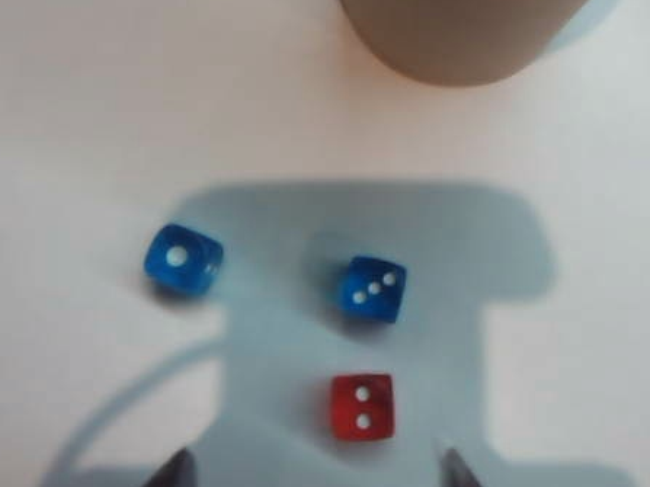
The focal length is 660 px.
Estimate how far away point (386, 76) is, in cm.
15.3
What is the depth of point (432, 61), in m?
0.138
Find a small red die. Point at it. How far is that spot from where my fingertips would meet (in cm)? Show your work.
Where the fingertips would meet: pixel (318, 448), depth ≈ 9.6 cm
Small red die: pixel (361, 397), depth ≈ 12.6 cm
Forward = object depth - fingertip depth = 12.6 - 9.6 = 3.0 cm
Right of the fingertips ≈ 0.5 cm
Down from the fingertips ≈ 0.2 cm
Total distance = sqrt(forward^2 + right^2 + down^2) = sqrt(3.0^2 + 0.5^2 + 0.2^2) = 3.0 cm
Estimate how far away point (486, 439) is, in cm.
13.4
